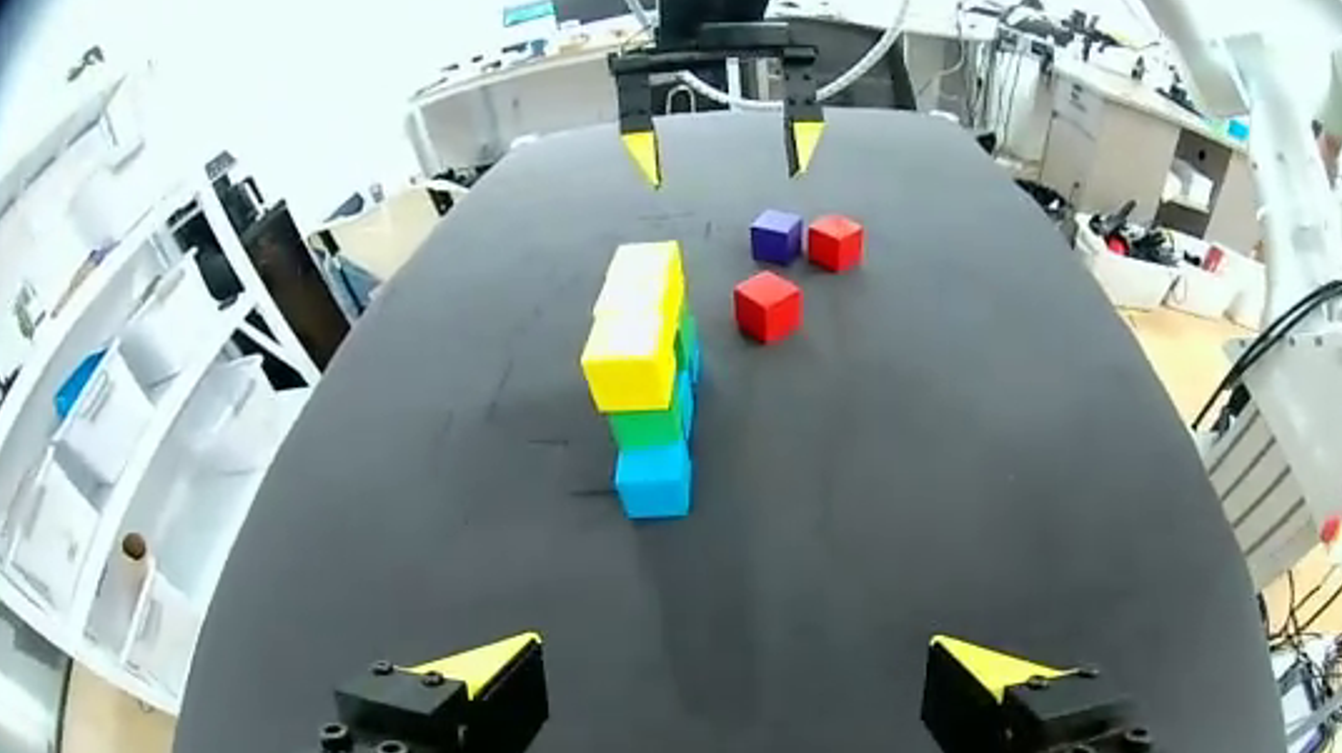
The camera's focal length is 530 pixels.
**If the lens is focused on the blue end cube near (649, 476), should I tell the photographer to turn the focus nearer or farther to sharpen the small purple cube near (777, 228)?**
Farther

**Dragging both straight at the camera, does the blue end cube near (649, 476) reach it after the small purple cube near (777, 228)?**
No

**In a camera coordinate system whose z axis points into the scene, would the yellow cube near (627, 358) sit at a lower z than the red cube near (767, 301)?**
Yes

